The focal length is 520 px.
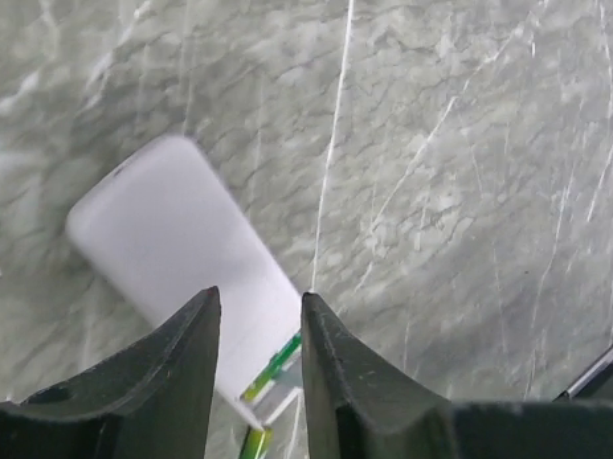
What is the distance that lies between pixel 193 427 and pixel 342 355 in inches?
1.34

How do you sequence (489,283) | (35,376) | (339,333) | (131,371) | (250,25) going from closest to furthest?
(131,371) → (339,333) → (35,376) → (250,25) → (489,283)

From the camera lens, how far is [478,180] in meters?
0.322

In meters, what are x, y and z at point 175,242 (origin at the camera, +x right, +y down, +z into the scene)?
(-0.048, 0.005, 0.186)

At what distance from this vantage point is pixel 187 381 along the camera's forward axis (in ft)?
0.310

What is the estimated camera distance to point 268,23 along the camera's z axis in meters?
0.217

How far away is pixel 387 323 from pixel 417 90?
127mm

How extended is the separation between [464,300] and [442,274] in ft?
0.102

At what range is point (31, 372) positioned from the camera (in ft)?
0.584

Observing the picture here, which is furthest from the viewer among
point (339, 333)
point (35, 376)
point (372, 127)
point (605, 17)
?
point (605, 17)

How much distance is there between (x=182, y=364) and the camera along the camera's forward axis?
0.091m

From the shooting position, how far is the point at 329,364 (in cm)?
9.2

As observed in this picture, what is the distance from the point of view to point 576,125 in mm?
385

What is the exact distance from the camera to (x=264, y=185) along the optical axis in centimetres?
22.7

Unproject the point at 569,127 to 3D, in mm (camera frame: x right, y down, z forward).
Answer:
(188, -73, 380)

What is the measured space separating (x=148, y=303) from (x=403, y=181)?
0.154 meters

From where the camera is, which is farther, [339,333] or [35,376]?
[35,376]

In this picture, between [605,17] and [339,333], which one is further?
[605,17]

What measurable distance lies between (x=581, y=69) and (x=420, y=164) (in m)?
0.179

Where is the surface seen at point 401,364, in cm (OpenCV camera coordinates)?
(5.6, 7.9, 30.5)

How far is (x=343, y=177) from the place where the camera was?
0.837 ft

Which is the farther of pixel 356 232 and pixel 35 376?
pixel 356 232
